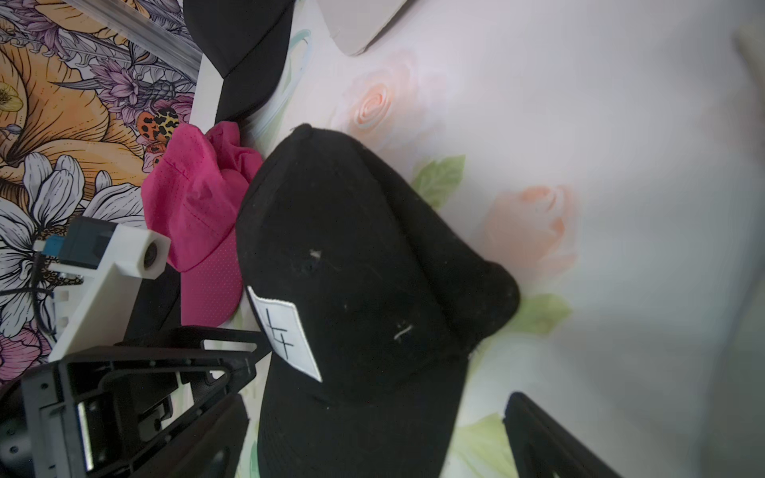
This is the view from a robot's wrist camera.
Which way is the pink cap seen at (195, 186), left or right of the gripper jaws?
Left
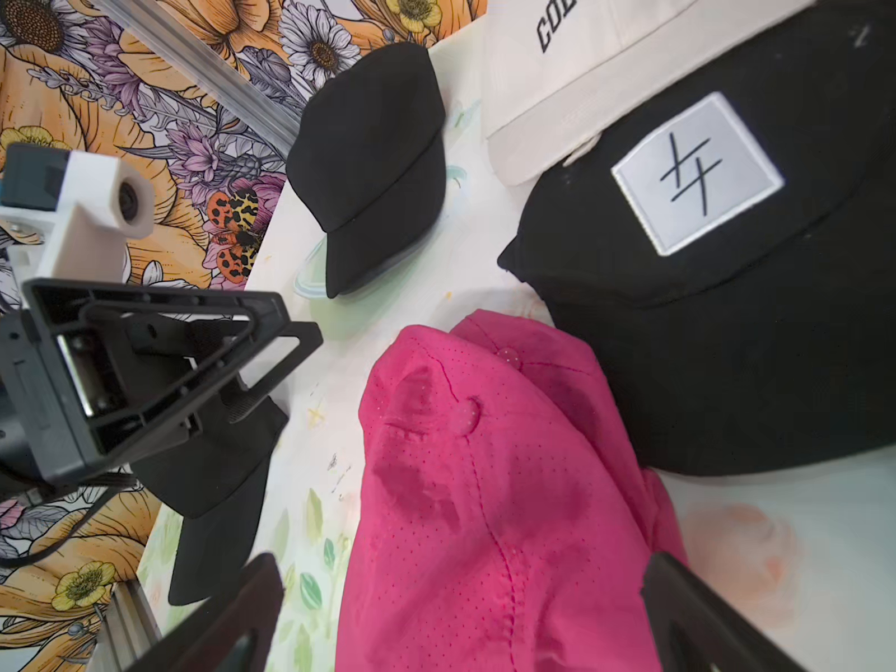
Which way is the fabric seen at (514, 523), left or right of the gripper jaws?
Right
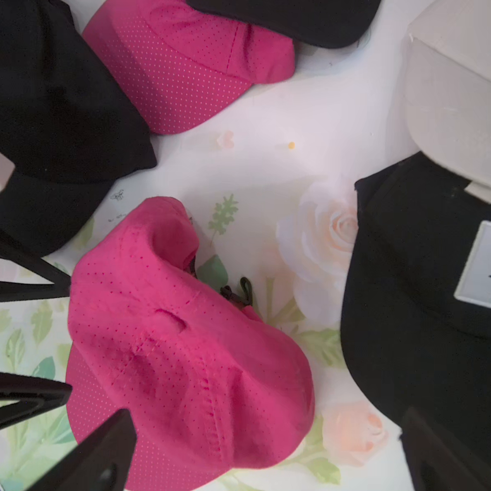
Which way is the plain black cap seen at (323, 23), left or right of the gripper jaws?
Right
